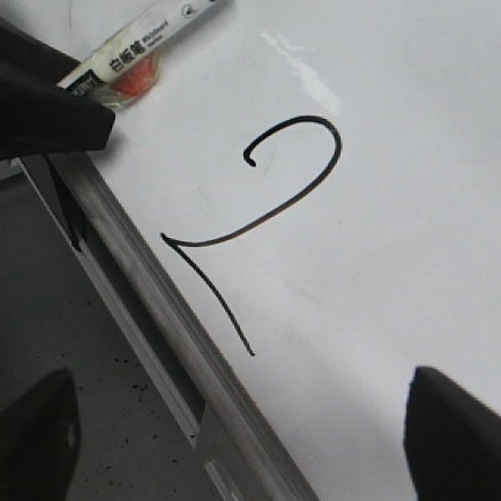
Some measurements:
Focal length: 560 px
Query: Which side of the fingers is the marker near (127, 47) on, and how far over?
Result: Left: 5.7 centimetres.
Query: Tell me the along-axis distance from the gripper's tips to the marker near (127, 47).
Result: 19.1 centimetres.
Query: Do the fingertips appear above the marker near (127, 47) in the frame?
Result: No.
